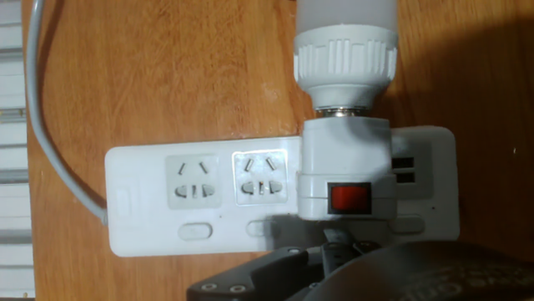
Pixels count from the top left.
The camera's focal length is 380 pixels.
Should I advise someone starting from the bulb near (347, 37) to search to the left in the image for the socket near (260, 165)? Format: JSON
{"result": "yes"}
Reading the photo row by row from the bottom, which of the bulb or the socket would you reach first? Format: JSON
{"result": "the socket"}
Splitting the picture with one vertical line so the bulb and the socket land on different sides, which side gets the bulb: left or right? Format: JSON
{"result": "right"}
